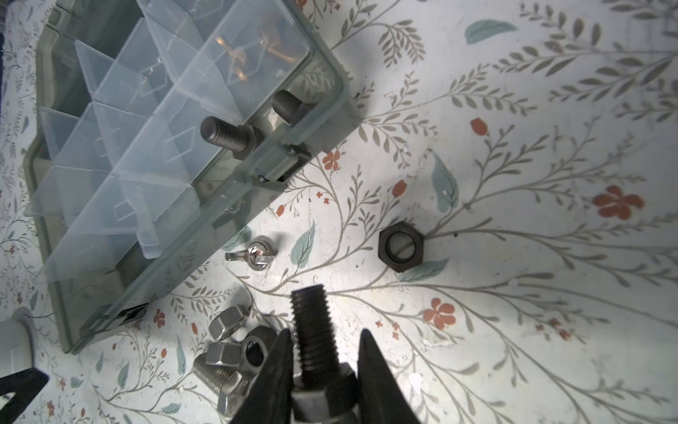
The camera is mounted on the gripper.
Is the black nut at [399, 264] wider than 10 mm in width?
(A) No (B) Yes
(B) Yes
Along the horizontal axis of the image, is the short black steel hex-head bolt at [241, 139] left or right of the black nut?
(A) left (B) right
(A) left
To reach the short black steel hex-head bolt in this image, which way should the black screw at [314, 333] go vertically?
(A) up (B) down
(A) up
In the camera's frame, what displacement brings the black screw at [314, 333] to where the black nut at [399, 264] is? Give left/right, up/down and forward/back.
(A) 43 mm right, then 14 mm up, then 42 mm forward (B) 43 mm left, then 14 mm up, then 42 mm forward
(A) 43 mm right, then 14 mm up, then 42 mm forward
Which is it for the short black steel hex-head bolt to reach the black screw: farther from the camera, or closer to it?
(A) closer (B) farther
(A) closer
